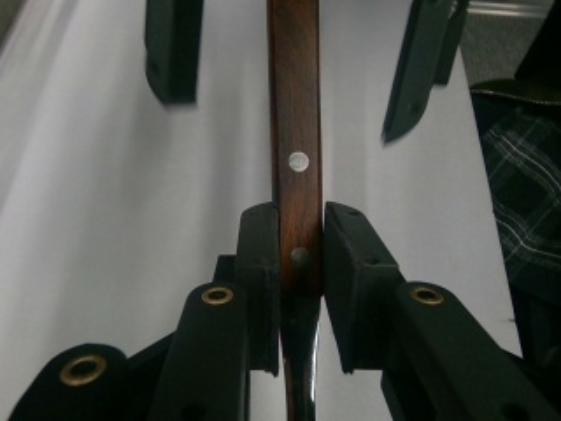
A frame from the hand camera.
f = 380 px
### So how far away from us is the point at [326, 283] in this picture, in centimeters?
9.2

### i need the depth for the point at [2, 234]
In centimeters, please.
17.1

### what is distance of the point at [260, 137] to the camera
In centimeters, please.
19.7

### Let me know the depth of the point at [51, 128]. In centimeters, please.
19.3

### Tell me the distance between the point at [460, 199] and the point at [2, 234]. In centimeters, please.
21.8

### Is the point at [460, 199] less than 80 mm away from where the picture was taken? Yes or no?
no

